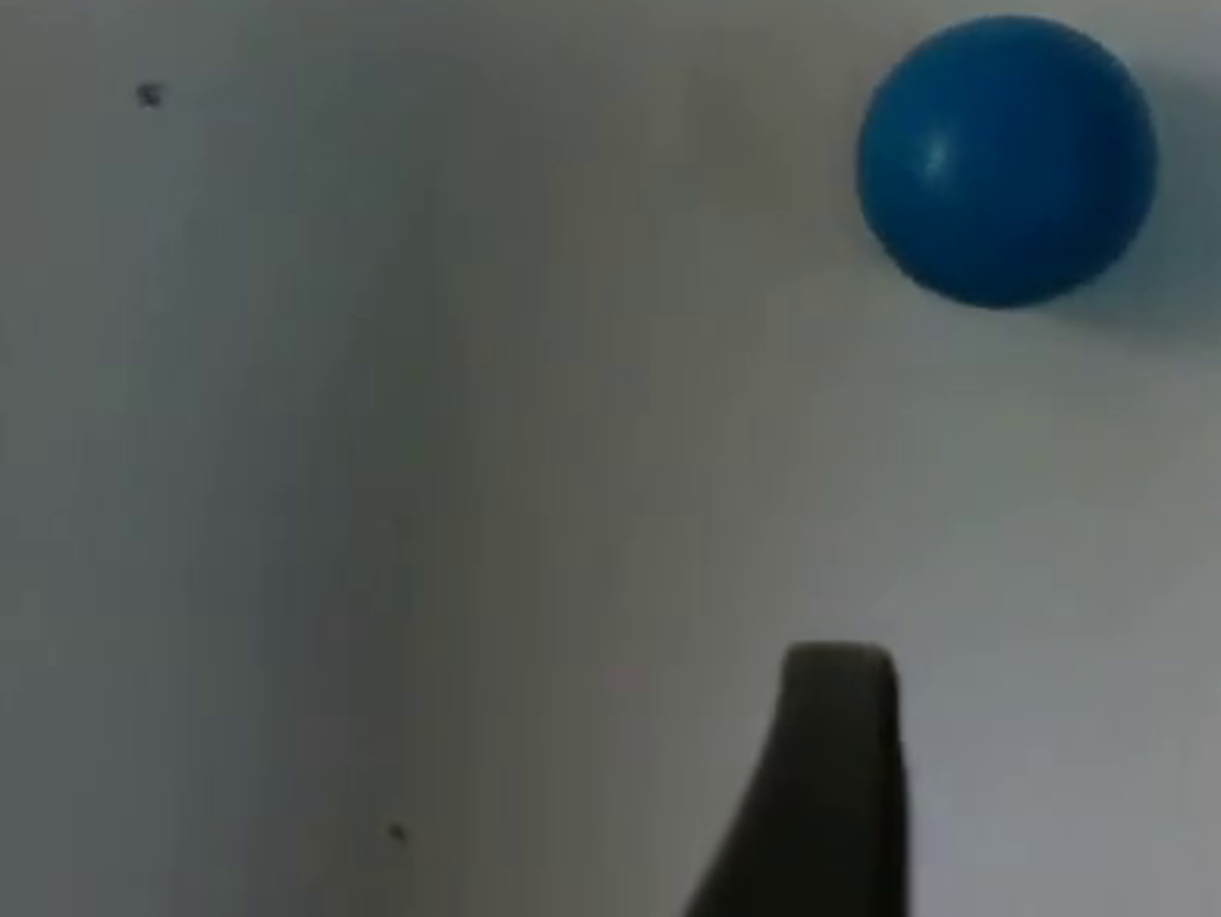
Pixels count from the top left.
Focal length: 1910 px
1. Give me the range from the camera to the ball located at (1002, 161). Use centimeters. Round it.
Roughly 27cm from the viewpoint.
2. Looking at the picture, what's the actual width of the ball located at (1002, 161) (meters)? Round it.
Around 0.04m across.
